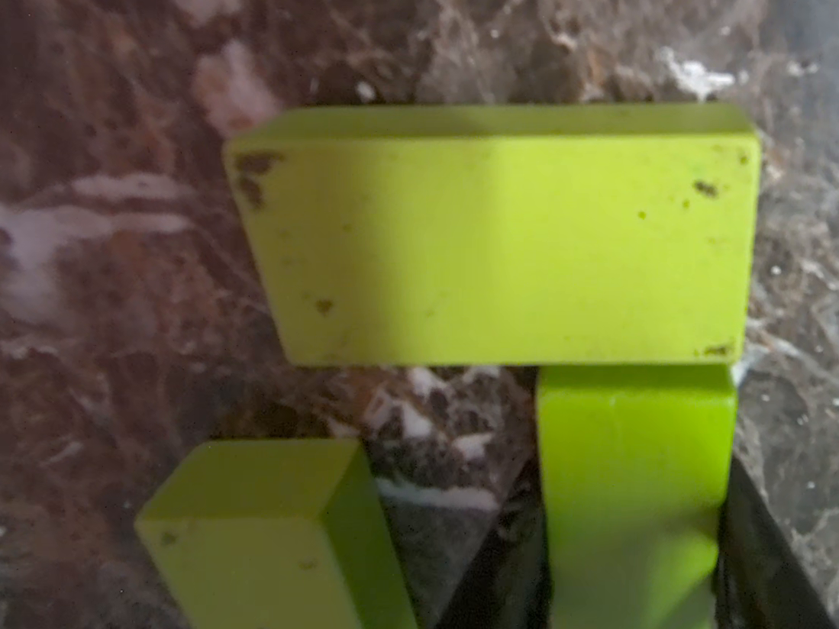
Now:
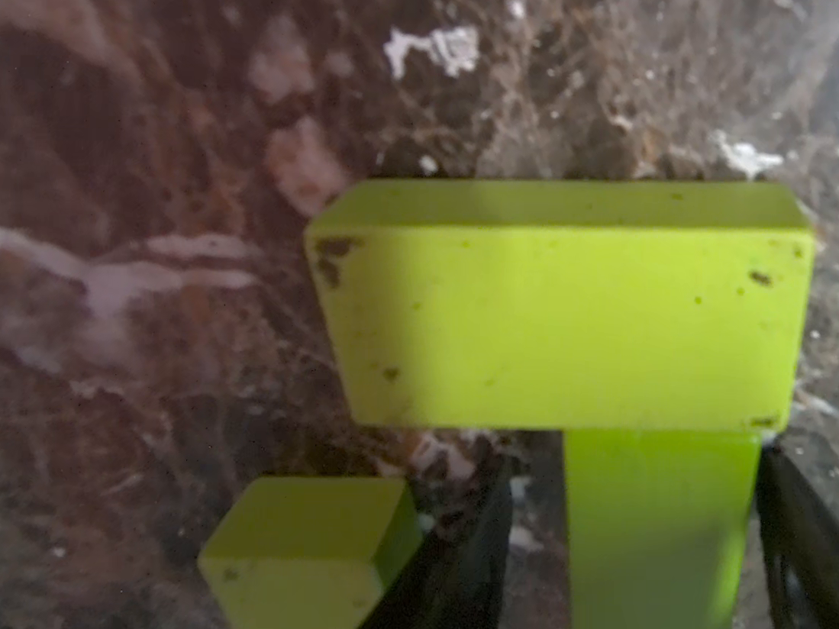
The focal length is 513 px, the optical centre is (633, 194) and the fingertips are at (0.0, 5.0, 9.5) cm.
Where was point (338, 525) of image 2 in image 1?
[283, 482]
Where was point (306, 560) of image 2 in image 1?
[251, 518]
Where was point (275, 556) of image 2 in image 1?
[215, 516]
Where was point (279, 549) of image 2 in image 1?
[223, 508]
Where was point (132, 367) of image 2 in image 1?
[64, 323]
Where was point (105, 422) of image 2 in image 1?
[40, 385]
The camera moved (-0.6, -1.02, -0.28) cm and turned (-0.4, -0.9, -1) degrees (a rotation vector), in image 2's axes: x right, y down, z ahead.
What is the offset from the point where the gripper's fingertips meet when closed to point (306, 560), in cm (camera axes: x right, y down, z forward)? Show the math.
Match in image 1: (251, 518)
Lens distortion: small
Without the rotation = (251, 518) rotated by (0.4, 0.9, 1) degrees = (260, 503)
Disparity in y = 503 − 560 = -57 px
Pixels from centre = 503 − 194 = 309 px
Depth = (focal length × move down − pixels from centre × move ahead) / disparity = (513 × (-1.02) − 309 × (-0.28)) / (-57) = (-523.26 − (-86.52)) / (-57) = -436.74 / (-57) = 7.7 cm
Right of the camera ≈ -4.9 cm
Down from the camera ≈ 5.1 cm
Offset = (right, down, depth) − fingertips = (-4.9, 5.1, 7.7) − (0.0, 5.0, 9.5) = (-4.9, 0.1, -1.8) cm
Between the fingers? maybe
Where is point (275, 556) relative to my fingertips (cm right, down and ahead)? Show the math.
Match in image 1: (215, 516)
Lens distortion: small
Without the rotation = (215, 516) rotated by (0.4, 0.9, 1) degrees = (225, 500)
Disparity in y = 500 − 556 = -56 px
Pixels from centre = 500 − 194 = 306 px
Depth = (focal length × move down − pixels from centre × move ahead) / disparity = (513 × (-1.02) − 306 × (-0.28)) / (-56) = (-523.26 − (-85.68)) / (-56) = -437.58 / (-56) = 7.8 cm
Right of the camera ≈ -5.5 cm
Down from the camera ≈ 5.2 cm
Offset = (right, down, depth) − fingertips = (-5.5, 5.2, 7.8) − (0.0, 5.0, 9.5) = (-5.5, 0.2, -1.7) cm
Between the fingers? no
